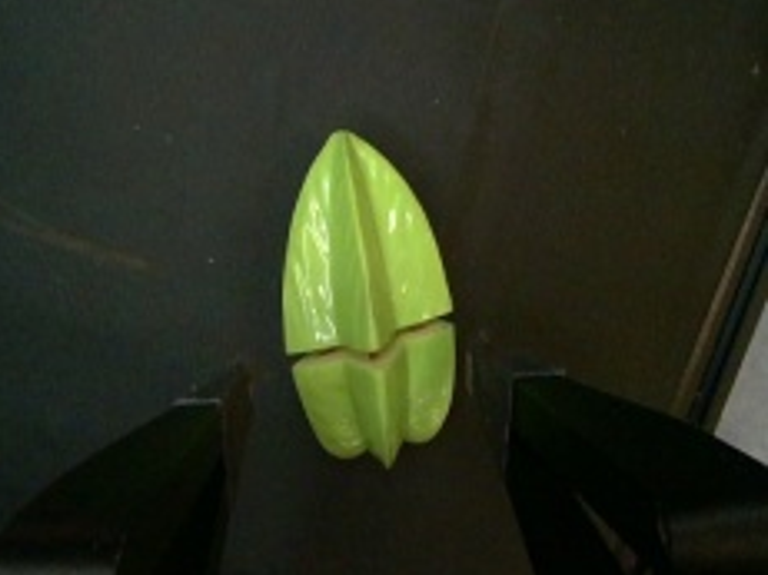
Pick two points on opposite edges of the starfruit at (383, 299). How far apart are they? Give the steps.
Real span ≈ 5.3 cm
Endpoints: (284, 299), (450, 299)
Apparent span = 450 - 284 = 166 px
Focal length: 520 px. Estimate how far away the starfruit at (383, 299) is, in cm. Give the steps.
Depth = focal length * real span / apparent span = 520 * 5.3 / 166 = 16.6 cm
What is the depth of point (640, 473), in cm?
7.6
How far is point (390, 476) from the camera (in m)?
0.200
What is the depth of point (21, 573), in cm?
7.2
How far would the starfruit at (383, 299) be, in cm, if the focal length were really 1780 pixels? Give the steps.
Depth = focal length * real span / apparent span = 1780 * 5.3 / 166 = 56.8 cm
